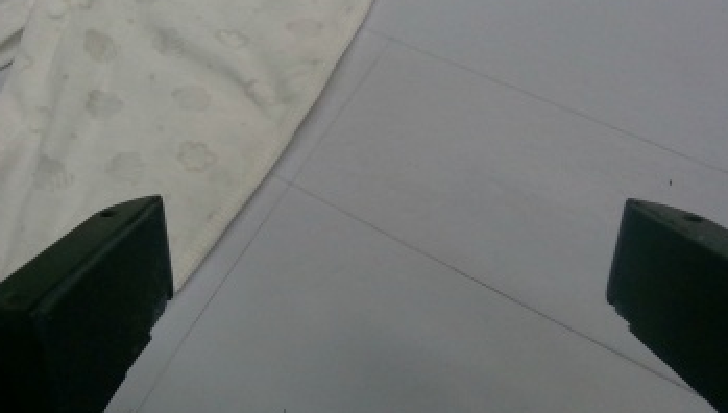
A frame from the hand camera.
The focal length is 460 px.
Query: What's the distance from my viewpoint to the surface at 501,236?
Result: about 18.3cm
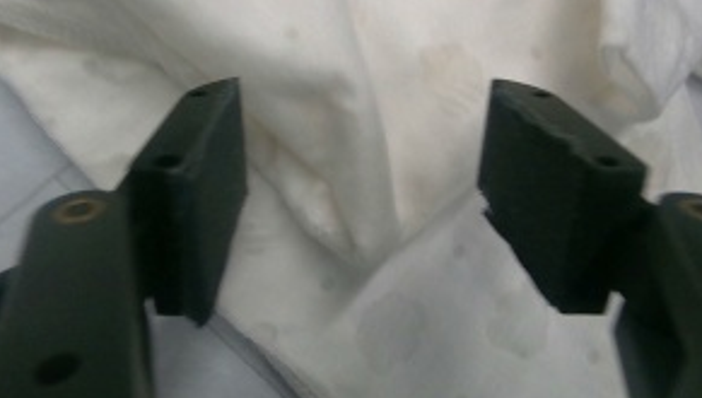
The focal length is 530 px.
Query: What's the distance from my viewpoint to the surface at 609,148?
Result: about 8.0cm
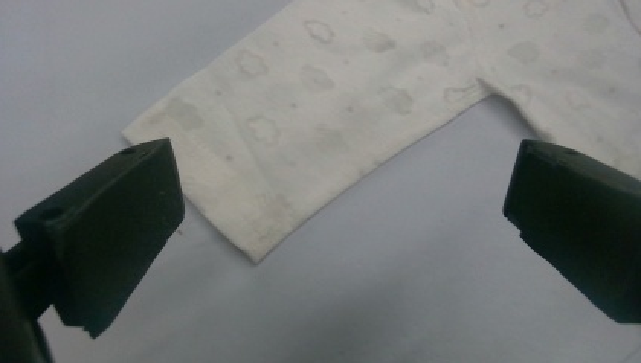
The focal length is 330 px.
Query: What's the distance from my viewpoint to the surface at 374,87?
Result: about 17.7cm
